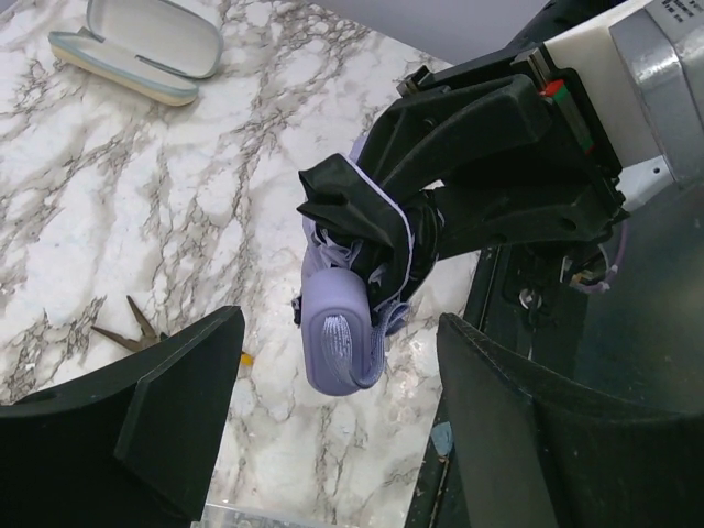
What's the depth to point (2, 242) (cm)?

45.5 cm

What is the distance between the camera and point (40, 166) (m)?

0.496 m

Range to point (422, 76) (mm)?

218 mm

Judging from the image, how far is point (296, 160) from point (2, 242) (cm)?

34.0 cm

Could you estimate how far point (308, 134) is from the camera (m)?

0.587 m

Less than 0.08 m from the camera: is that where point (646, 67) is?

No

